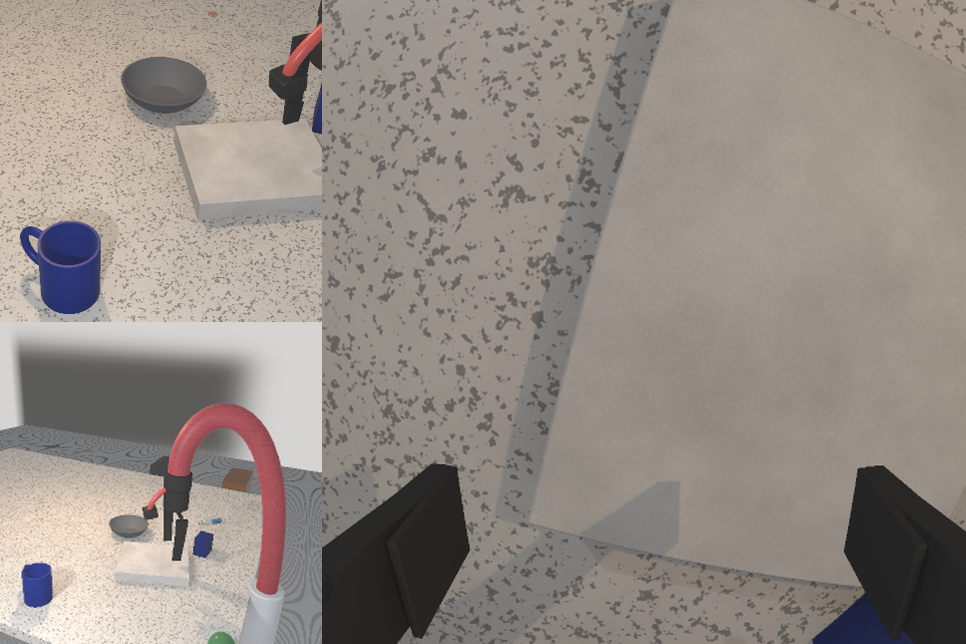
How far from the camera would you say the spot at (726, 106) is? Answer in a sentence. From the lens, the spot at (726, 106) is about 150 millimeters away.
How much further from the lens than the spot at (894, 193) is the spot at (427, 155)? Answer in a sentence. The spot at (427, 155) sits deeper in the scene than the spot at (894, 193), by 25 millimeters.
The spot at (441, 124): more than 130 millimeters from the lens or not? Yep.
